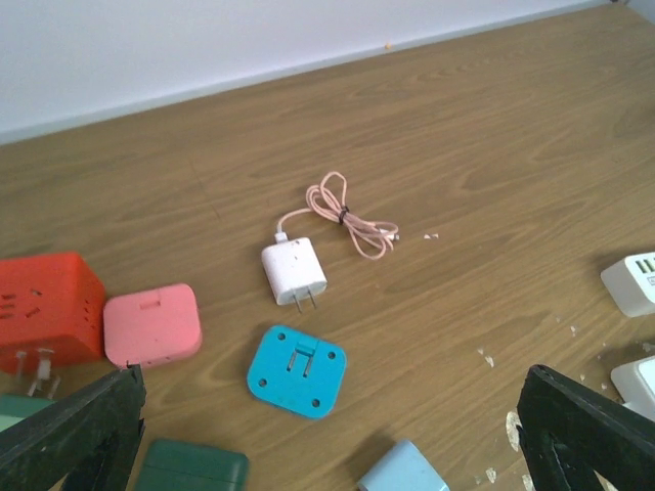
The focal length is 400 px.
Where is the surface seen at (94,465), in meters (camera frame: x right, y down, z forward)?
(-0.047, 0.044, 0.081)

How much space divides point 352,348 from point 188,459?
146 mm

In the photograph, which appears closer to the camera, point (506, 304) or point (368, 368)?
point (368, 368)

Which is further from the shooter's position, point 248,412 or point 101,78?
point 101,78

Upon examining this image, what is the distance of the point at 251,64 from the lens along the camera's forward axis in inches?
17.85

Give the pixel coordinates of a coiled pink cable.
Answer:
(348, 215)

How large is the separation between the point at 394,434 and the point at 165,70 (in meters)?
0.400

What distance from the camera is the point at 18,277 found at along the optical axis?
25.2 centimetres

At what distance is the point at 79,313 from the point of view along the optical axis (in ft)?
0.844

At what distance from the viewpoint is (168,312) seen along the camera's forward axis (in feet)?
0.977

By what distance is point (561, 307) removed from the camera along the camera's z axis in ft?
1.197

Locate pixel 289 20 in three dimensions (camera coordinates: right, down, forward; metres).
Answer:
(-0.040, -0.247, 0.429)

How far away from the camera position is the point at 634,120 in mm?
527

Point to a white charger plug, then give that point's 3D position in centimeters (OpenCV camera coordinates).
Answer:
[294,272], at (-2.5, 1.8, 31.6)

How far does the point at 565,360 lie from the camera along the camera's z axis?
33.8cm

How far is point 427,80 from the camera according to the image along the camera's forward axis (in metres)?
0.511

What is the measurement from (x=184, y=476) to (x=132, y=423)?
150 mm

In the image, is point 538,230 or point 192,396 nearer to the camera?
point 192,396

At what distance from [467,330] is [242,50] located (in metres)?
0.365
